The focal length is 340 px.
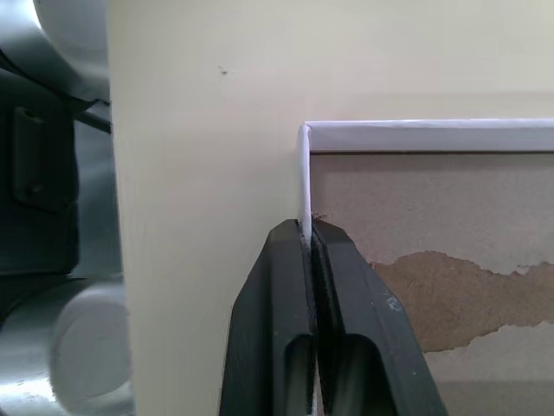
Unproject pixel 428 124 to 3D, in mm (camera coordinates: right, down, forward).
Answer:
(41, -22, 90)

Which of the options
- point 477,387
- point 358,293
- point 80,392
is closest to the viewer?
point 358,293

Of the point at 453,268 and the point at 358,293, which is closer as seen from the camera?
the point at 358,293

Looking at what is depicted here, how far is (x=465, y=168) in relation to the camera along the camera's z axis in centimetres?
11.0

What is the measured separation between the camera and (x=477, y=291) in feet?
0.350

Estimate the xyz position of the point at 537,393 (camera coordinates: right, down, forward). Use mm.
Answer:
(84, 59, 107)

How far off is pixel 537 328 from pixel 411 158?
0.067 meters

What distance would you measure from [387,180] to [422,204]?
1.4 cm

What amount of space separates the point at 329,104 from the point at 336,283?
0.074m

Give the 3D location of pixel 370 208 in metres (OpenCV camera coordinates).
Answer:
(0.031, 0.000, 0.107)

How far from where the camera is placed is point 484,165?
0.111m

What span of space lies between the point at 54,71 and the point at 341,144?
0.228m

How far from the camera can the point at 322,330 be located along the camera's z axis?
67 millimetres

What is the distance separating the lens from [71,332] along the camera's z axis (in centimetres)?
18.9

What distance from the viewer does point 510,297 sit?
0.351 ft

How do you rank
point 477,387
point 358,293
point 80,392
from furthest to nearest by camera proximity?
point 80,392, point 477,387, point 358,293

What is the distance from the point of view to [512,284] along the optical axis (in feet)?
0.352

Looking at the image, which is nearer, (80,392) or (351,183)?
(351,183)

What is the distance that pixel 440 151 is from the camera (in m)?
0.109

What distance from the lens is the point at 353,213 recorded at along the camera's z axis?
0.352 feet

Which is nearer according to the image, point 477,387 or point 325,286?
point 325,286

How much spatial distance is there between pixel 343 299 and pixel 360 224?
0.048 meters
